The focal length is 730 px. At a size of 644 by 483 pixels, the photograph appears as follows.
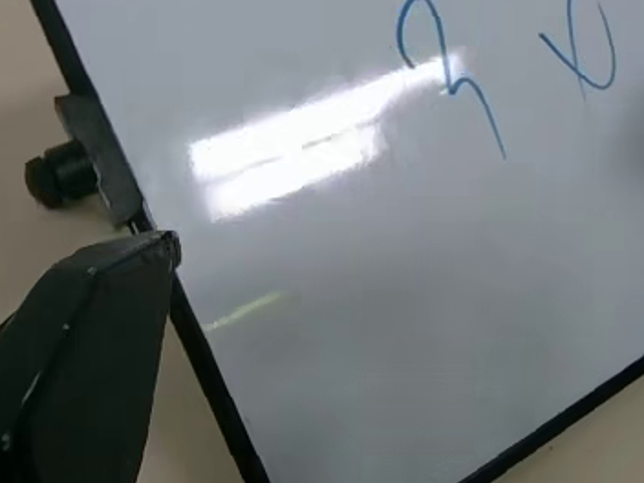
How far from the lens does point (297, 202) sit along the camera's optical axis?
19.6 cm

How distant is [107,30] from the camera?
182 mm

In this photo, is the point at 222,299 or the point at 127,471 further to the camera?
the point at 222,299

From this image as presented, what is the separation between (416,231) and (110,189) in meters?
0.09

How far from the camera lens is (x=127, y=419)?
85 millimetres

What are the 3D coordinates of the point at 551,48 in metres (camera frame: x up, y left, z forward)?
(0.064, -0.076, 0.232)

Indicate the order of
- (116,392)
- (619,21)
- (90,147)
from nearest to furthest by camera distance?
(116,392), (90,147), (619,21)

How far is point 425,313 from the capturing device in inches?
8.10

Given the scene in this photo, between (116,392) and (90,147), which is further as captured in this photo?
(90,147)

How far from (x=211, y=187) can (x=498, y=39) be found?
0.11 meters

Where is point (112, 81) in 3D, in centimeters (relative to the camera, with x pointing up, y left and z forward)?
(4.0, 5.2, 18.1)

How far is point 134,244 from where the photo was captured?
0.10 meters

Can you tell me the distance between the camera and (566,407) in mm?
218

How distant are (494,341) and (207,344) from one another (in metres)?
0.09

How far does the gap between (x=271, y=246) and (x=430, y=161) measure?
0.182 ft

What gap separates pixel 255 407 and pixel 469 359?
0.06 meters

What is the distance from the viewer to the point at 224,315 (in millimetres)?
185

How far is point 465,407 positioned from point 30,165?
0.13 meters

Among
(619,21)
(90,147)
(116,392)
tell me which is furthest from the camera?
(619,21)

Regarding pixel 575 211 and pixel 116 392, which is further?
pixel 575 211

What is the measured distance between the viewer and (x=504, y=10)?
22.6cm

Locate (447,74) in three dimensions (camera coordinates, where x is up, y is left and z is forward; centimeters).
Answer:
(5.1, -3.9, 21.7)

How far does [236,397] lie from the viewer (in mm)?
184
